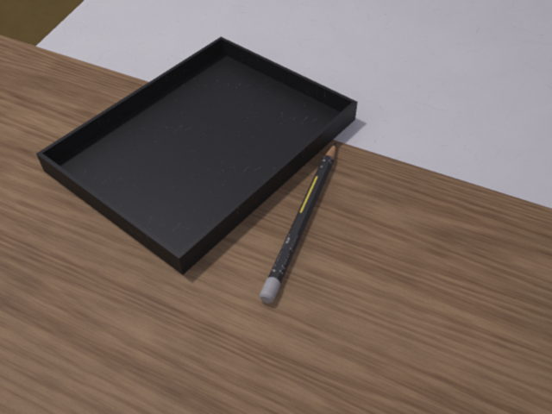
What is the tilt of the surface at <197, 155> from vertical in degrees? 90
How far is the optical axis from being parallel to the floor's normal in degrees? 41
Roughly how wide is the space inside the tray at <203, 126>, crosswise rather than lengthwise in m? 0.115
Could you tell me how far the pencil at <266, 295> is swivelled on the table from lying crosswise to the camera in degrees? 69
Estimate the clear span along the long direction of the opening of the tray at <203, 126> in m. 0.154
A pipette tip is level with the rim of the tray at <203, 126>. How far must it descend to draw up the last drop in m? 0.012
